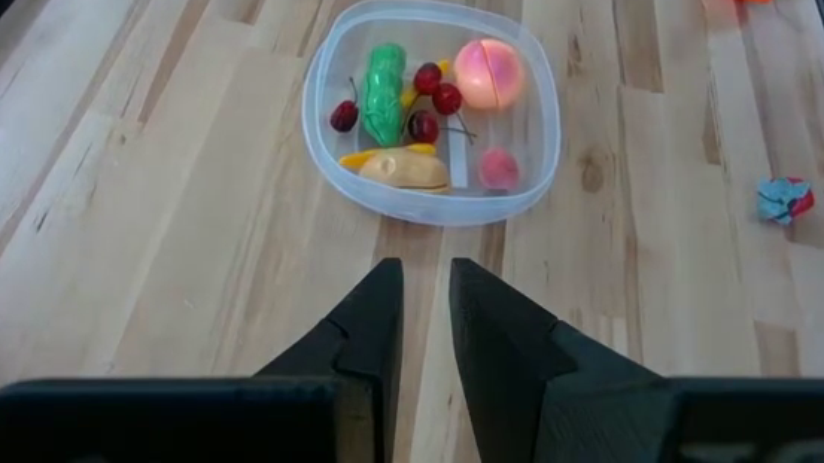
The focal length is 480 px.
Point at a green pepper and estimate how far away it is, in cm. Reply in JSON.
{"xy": [382, 88], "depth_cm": 33.6}
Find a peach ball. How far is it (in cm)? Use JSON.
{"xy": [487, 63], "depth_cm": 34.0}
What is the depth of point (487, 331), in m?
0.079
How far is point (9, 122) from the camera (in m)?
0.326
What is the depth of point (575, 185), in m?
0.362
